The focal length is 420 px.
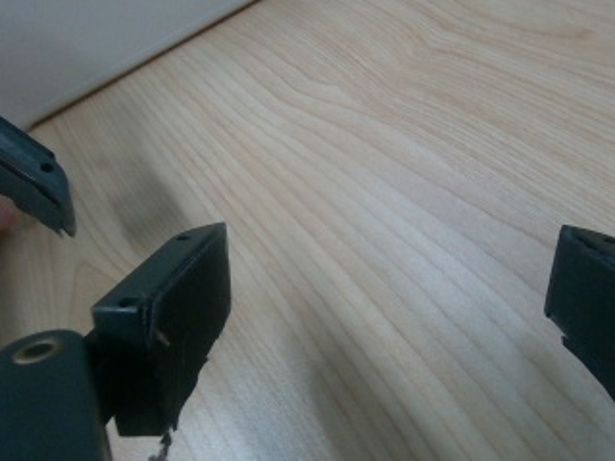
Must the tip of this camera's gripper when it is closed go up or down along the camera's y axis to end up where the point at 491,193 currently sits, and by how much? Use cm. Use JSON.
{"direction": "up", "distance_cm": 1.9}

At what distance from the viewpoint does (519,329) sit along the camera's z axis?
11.0cm

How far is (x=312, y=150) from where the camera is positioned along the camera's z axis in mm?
173

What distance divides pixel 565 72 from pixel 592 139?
0.129 ft

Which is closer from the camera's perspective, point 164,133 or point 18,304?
point 18,304

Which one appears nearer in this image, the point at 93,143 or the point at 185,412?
the point at 185,412

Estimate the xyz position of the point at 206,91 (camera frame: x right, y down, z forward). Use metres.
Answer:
(-0.051, -0.071, 0.218)

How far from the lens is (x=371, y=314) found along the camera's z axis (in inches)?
4.94

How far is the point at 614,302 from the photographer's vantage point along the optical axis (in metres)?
0.068

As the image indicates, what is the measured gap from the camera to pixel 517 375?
10.4 centimetres

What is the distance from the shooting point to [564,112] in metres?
0.148

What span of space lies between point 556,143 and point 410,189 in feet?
0.181

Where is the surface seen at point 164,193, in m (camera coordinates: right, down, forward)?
(-0.060, -0.016, 0.182)

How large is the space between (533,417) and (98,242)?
6.47 inches

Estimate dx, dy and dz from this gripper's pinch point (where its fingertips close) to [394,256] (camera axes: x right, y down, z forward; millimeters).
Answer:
(9, 2, 23)

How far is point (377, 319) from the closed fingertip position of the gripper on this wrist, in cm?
2.4

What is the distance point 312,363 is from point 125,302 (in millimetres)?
69

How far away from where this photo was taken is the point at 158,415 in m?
0.069

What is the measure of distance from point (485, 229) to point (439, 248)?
0.64 inches

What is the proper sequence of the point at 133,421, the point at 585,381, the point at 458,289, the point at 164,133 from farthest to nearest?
the point at 164,133 → the point at 458,289 → the point at 585,381 → the point at 133,421

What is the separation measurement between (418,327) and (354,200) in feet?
0.175

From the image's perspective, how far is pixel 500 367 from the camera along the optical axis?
10.6 centimetres

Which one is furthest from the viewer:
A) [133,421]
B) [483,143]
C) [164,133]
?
[164,133]

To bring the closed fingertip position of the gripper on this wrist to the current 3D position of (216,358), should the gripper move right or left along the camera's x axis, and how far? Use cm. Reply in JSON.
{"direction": "left", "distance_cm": 4.7}

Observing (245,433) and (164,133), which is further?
(164,133)

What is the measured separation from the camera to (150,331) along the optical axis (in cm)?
6.5

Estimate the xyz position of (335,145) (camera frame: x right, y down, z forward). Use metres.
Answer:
(0.012, -0.035, 0.172)
